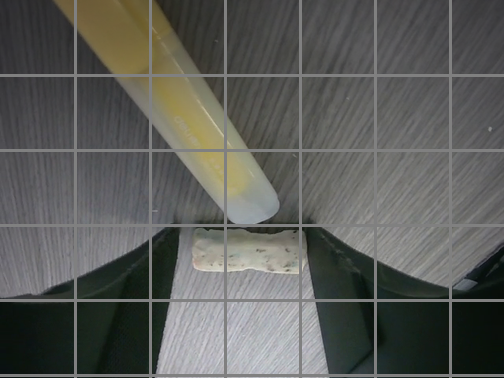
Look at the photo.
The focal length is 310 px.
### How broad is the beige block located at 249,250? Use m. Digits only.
0.018

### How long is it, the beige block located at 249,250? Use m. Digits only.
0.054

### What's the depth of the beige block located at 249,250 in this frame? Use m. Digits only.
0.145

